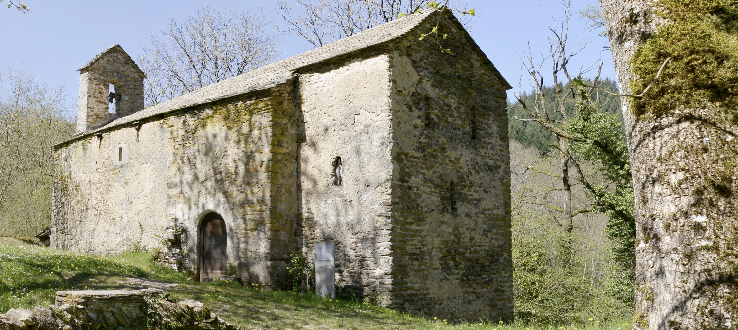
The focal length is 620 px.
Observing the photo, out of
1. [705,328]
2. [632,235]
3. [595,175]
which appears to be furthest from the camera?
[595,175]

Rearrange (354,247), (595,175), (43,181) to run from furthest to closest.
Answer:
(595,175) → (43,181) → (354,247)

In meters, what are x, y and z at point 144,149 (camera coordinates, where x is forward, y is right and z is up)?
(16.30, -6.26, 0.41)

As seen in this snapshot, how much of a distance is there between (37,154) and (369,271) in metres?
19.8

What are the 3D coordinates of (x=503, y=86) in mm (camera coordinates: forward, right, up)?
(15863, 2920, 1889)

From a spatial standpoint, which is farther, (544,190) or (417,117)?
(544,190)

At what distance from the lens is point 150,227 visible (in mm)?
15795

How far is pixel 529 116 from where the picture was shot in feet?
49.5

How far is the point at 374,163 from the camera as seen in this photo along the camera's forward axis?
1275 cm

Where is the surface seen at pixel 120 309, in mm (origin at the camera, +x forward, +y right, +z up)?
(7248, -3075, -1790)

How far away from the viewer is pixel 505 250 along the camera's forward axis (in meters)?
15.5

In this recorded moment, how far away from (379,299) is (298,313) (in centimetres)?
229

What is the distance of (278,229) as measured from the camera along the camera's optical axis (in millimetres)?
13324

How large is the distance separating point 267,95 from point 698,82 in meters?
11.0

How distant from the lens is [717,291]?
299 cm

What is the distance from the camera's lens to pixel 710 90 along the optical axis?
124 inches

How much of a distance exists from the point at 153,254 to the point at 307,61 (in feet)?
20.3

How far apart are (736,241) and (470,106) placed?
1213 cm

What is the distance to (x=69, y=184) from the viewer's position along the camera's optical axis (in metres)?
19.4

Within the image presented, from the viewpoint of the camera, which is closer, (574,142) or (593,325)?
(593,325)

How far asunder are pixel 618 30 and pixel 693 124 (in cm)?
59

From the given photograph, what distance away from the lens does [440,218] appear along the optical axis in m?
13.8

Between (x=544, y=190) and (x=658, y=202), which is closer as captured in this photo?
(x=658, y=202)
